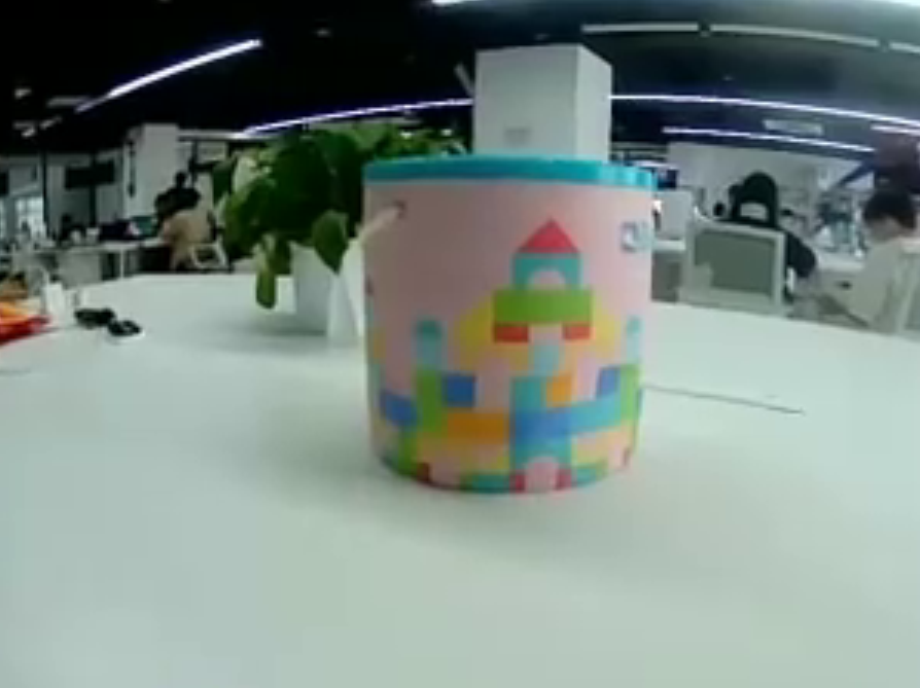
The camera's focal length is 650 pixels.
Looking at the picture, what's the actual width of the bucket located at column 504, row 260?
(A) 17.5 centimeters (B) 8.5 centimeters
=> (A) 17.5 centimeters
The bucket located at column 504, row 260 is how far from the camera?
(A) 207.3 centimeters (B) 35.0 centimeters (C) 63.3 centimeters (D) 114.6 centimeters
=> (B) 35.0 centimeters
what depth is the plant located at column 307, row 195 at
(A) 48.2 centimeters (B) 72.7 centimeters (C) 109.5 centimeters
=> (B) 72.7 centimeters
